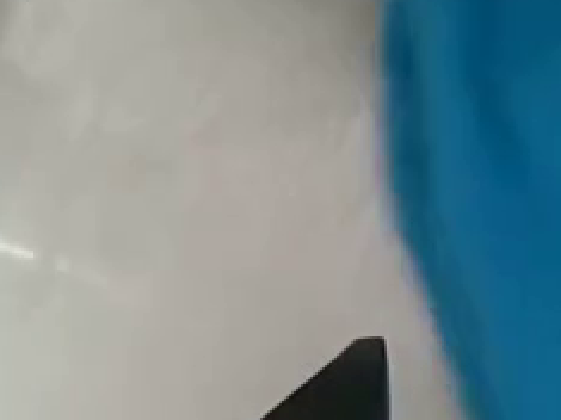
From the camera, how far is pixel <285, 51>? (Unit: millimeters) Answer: Maybe 290 millimeters.
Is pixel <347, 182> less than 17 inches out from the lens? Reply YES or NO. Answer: YES
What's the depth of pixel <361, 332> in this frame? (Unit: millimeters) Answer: 257 millimeters or so.
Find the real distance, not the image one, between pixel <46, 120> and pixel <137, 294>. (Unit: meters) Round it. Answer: Close to 0.08 meters.
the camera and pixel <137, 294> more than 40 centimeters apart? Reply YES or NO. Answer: NO
